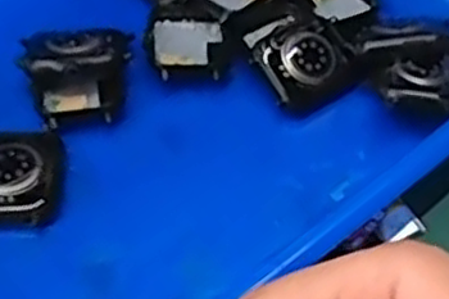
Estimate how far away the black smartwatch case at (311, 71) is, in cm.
37.7
